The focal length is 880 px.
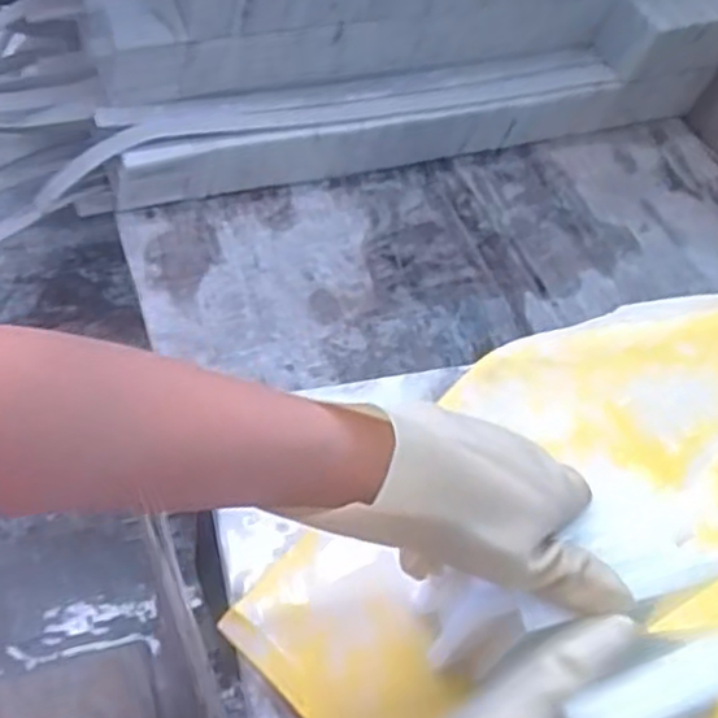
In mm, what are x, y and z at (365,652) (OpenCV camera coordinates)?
(2, 151, 466)

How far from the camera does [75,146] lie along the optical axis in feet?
4.284

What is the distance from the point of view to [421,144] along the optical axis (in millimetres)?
1395

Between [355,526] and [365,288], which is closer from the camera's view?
[355,526]

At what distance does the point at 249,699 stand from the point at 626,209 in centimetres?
116.6

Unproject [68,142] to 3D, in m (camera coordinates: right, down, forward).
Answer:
(-0.452, -0.337, 1.308)

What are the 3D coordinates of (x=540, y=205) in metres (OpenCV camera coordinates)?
(0.292, -0.251, 1.439)

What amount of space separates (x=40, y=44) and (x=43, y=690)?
3.286 feet

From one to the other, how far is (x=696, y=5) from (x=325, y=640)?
4.233ft

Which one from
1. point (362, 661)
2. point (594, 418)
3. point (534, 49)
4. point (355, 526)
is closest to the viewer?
point (355, 526)

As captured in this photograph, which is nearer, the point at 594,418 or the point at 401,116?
the point at 594,418

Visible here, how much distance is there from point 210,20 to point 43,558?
0.814 meters

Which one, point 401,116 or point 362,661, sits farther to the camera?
point 401,116

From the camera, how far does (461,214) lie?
4.587 feet

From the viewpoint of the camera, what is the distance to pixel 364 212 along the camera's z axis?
4.511 feet

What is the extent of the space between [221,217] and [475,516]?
3.386ft

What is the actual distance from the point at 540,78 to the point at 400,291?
18.24 inches

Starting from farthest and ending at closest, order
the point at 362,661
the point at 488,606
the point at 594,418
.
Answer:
the point at 594,418
the point at 362,661
the point at 488,606

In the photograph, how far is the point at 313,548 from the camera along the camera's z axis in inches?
19.06

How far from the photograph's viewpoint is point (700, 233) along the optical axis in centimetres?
142.2

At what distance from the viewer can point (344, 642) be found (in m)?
0.468

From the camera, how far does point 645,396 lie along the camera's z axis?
1.904ft

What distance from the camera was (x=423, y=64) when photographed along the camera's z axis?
1.374 meters
